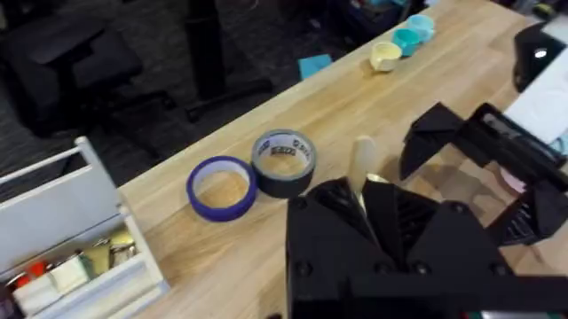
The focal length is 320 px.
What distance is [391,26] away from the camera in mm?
1927

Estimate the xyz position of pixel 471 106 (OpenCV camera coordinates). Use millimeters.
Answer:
(359, -106, 610)

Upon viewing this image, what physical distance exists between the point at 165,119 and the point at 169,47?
64.5cm

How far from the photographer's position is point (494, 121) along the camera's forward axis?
369 millimetres

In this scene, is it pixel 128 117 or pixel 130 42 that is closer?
pixel 128 117

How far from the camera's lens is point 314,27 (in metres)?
2.288

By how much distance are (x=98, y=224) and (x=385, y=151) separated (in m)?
0.426

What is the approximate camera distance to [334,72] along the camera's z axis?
0.647 m

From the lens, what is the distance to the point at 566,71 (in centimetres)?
32.1

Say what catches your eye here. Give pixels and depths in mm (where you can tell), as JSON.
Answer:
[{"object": "black office chair", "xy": [61, 61], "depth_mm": 953}, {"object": "small pale wooden spoon", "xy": [363, 159]}, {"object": "white open box", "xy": [72, 257]}]

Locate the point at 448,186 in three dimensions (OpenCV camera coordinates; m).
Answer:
(0.258, 0.037, 0.498)

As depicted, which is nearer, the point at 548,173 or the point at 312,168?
the point at 548,173

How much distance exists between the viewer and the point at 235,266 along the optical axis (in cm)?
40.7

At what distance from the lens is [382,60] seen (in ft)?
2.051

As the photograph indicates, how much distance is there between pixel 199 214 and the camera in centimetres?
44.5

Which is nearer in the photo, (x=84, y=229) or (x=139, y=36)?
(x=84, y=229)

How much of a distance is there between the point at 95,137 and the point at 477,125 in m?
1.652

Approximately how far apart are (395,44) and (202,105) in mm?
1240
